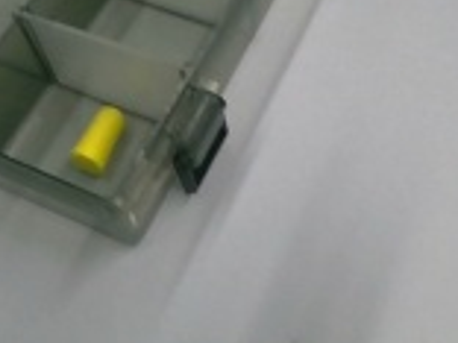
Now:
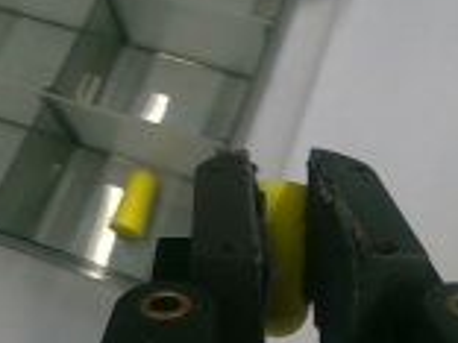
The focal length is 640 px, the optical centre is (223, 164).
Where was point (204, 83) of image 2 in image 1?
[187, 34]
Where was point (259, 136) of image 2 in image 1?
[237, 89]
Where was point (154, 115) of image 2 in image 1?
hidden
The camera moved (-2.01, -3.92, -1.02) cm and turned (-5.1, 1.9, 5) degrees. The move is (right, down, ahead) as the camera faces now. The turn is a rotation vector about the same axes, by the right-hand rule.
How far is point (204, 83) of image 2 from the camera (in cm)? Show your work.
Same point in image 1: (187, 34)
Lens distortion: small
Without the rotation = (187, 34) rotated by (5.1, -1.9, -5) degrees = (151, -22)
Shift in y = -22 − 83 = -105 px
Pixels from centre = -22 − 164 = -186 px
Depth = (focal length × move down − pixels from centre × move ahead) / shift = (640 × (-3.92) − (-186) × (-1.02)) / (-105) = (-2508.8 − 189.72) / (-105) = -2698.52 / (-105) = 25.7 cm
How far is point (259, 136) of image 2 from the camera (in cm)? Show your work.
Same point in image 1: (237, 89)
Lens distortion: small
Without the rotation = (237, 89) rotated by (5.1, -1.9, -5) degrees = (207, 31)
Shift in y = 31 − 136 = -105 px
Pixels from centre = 31 − 164 = -133 px
Depth = (focal length × move down − pixels from centre × move ahead) / shift = (640 × (-3.92) − (-133) × (-1.02)) / (-105) = (-2508.8 − 135.66) / (-105) = -2644.46 / (-105) = 25.2 cm
